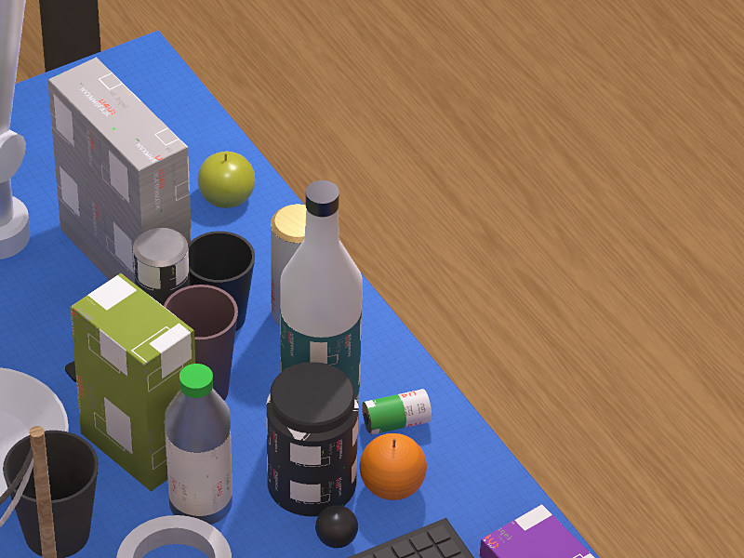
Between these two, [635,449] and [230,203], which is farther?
[635,449]

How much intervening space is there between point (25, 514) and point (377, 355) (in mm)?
420

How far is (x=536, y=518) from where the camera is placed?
2.574m

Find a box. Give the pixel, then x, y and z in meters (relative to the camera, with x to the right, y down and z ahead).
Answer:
(128, 374), at (-0.222, 0.087, 2.524)

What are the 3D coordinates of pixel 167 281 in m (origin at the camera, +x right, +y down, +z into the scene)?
(-0.197, 0.002, 2.662)

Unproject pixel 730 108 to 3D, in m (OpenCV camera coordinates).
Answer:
(0.557, -0.265, 4.296)

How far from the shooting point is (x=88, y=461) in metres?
2.540

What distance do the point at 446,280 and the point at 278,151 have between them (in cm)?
36.7

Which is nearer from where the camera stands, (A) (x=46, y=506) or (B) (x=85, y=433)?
(A) (x=46, y=506)

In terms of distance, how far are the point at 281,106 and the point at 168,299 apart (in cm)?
166.4

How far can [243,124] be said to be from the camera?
4.248 meters

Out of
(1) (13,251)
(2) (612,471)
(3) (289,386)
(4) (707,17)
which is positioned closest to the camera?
(3) (289,386)

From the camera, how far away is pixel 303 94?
169.23 inches

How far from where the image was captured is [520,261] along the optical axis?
405.5 centimetres

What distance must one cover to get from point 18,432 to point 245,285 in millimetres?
264

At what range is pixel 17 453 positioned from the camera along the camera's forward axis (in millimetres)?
2534

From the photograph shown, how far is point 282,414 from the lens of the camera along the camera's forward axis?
2.515 meters

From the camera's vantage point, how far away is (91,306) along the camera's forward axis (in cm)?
254.0
